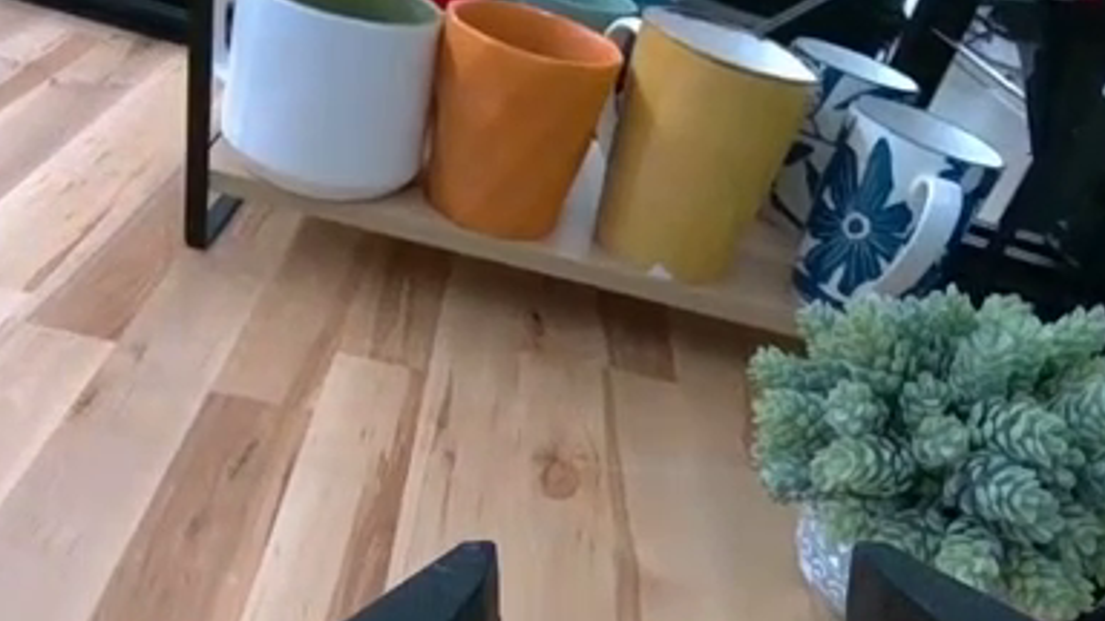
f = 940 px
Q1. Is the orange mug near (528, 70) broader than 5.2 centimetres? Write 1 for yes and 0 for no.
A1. 1

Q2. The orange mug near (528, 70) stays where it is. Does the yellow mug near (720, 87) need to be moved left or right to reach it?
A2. Left.

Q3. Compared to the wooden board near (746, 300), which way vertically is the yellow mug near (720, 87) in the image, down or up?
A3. Up.

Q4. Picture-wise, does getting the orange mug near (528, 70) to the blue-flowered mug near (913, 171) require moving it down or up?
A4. Down.

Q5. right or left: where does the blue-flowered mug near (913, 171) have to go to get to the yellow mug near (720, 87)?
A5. Left.

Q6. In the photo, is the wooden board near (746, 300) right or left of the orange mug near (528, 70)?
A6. Right.

